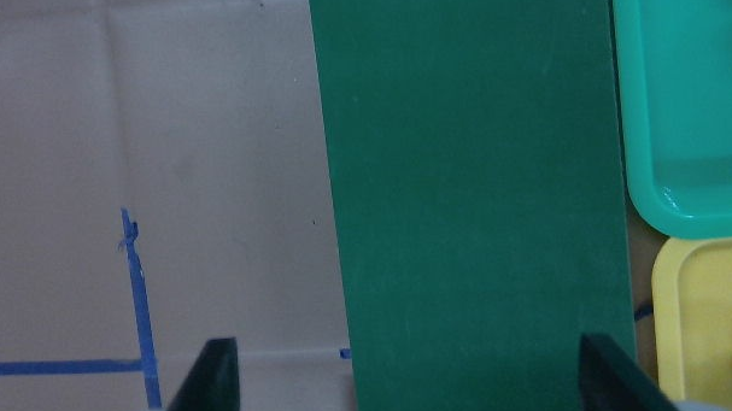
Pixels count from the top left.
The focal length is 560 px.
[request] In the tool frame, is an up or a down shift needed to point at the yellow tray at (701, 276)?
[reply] Move the gripper down.
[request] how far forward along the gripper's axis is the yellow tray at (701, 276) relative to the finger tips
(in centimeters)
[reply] That'd be 18.4 cm.
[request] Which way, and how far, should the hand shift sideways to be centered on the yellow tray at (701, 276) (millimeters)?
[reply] 198 mm to the right, approximately.
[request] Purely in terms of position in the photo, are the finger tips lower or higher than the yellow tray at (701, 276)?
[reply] The finger tips are lower in the photo.
